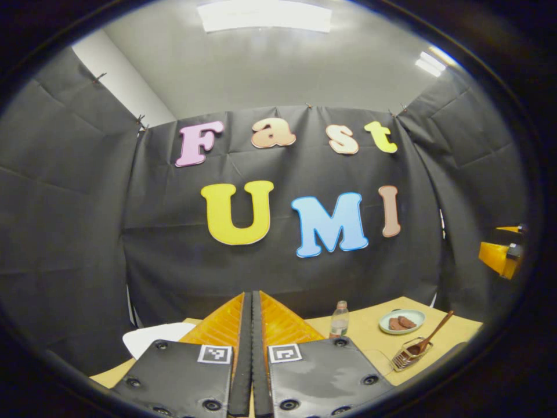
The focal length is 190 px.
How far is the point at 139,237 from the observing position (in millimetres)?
792

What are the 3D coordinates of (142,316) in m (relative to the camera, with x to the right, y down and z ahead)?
(-0.789, 0.753, 0.706)

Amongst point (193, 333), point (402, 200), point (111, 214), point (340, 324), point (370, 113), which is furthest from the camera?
point (370, 113)

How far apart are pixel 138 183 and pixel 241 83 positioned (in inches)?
86.79

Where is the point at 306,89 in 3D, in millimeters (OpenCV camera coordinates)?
(452, -1840, 2029)

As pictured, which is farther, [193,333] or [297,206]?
[297,206]

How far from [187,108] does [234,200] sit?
275.7cm

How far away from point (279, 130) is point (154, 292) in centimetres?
128.3

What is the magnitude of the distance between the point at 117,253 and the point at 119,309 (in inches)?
14.76

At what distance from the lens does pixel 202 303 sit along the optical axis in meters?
0.766

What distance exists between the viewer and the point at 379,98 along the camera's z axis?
1795mm

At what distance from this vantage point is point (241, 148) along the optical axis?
998 mm

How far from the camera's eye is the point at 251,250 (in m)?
0.834

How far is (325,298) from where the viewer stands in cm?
81.0

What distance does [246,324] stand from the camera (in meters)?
0.089

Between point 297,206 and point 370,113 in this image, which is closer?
point 297,206

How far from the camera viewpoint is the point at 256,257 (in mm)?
828
